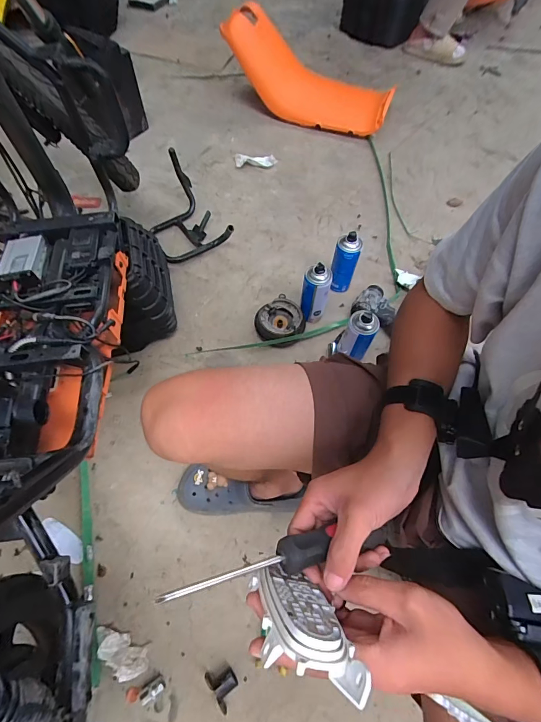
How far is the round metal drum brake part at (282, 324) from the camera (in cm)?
92.4
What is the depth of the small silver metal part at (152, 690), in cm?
59.6
